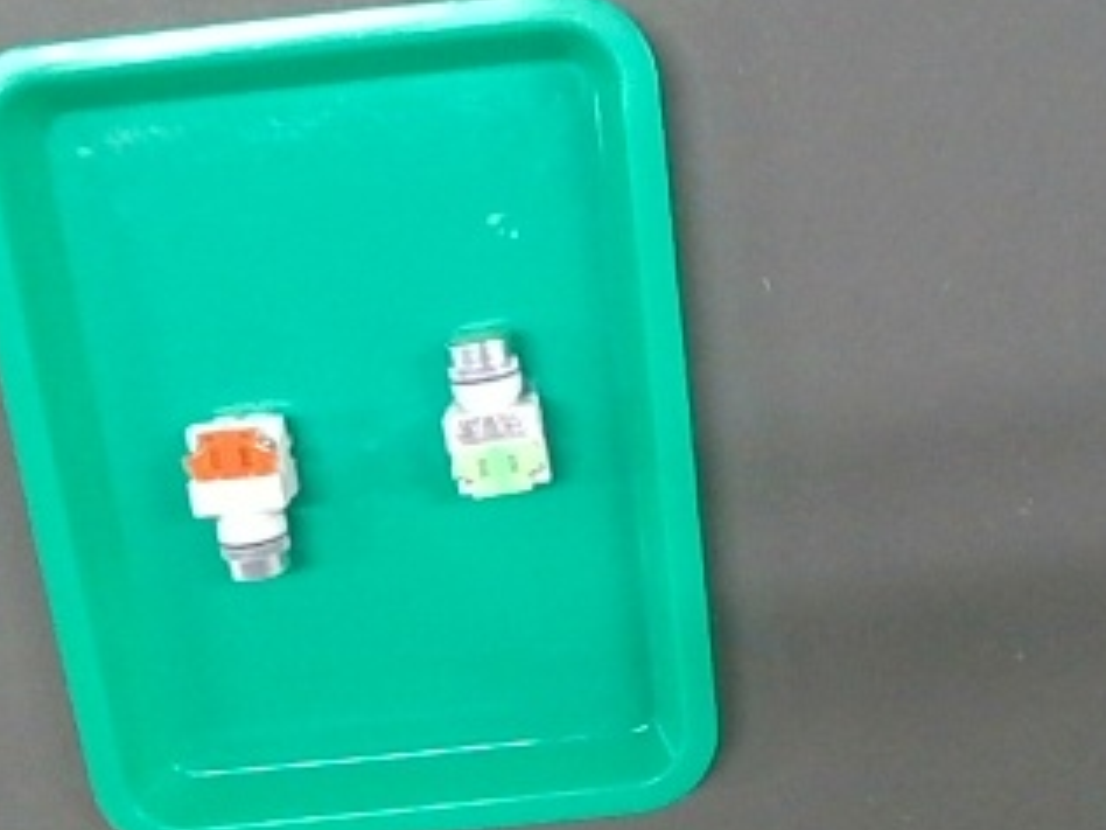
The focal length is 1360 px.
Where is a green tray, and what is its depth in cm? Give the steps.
Location: (236, 218)
Opposite edges: (18, 461), (683, 391)
Span in pixels = √((683 - 18)² + (461 - 391)²) = 669 px
Real span ≈ 26.3 cm
Distance from the camera = focal length × real span / span in pixels = 1360 × 26.3 / 669 = 53.5 cm
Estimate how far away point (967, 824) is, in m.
0.609
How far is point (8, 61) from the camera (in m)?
0.501
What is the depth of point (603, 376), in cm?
55.3
